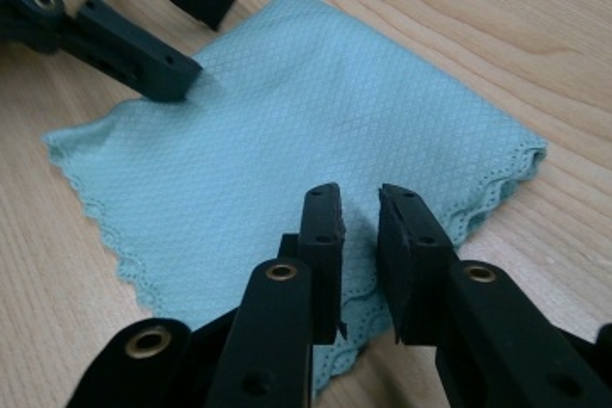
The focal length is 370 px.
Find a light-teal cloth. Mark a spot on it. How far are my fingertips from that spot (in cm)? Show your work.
Where the fingertips would meet: at (358, 225), depth ≈ 11.2 cm
Light-teal cloth: at (315, 107), depth ≈ 12.9 cm
Forward = object depth - fingertip depth = 12.9 - 11.2 = 1.7 cm
Right of the fingertips ≈ -1.4 cm
Down from the fingertips ≈ -4.0 cm
Total distance = √(forward² + right² + down²) = √(1.7² + (-1.4)² + (-4.0)²) = 4.6 cm
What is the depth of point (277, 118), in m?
0.131
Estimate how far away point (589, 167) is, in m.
0.120
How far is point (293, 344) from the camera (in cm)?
5.1
